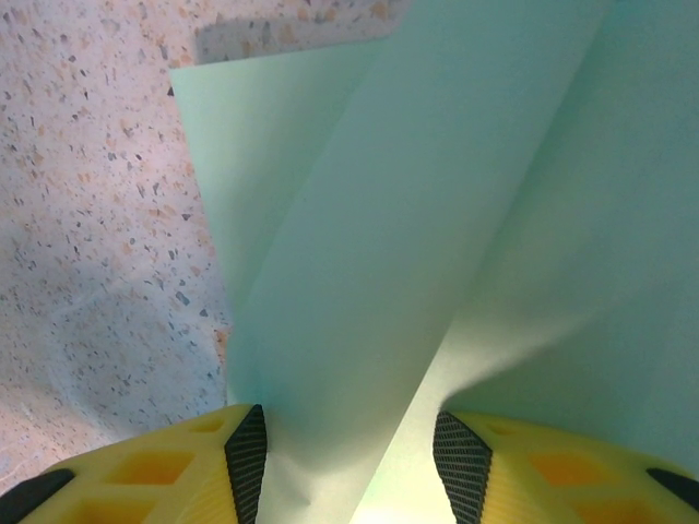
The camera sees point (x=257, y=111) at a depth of 8 cm.
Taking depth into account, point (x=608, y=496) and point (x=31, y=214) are 17 cm apart.
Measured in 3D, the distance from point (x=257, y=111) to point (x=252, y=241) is 3 cm.
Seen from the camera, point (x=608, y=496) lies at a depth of 6 cm.
